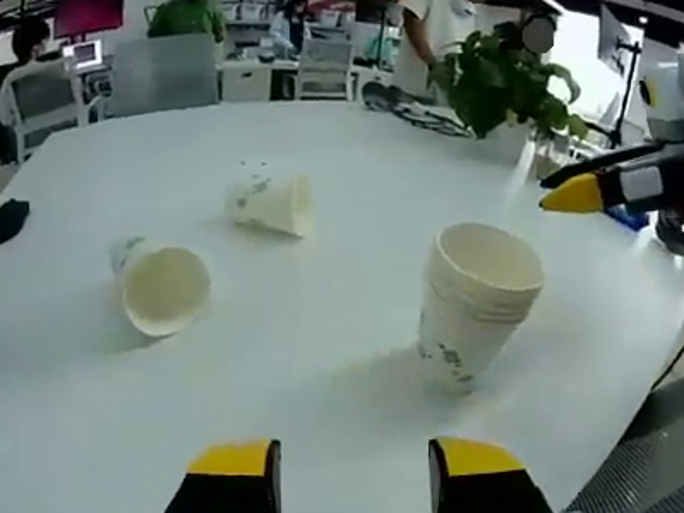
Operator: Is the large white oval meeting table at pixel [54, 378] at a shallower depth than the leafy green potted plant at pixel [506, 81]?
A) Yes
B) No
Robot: A)
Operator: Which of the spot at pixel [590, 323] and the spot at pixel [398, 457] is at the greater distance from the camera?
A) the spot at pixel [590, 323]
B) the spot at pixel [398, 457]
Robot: A)
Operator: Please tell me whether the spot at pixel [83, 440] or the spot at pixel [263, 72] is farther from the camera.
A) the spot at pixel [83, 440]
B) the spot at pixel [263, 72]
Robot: B)
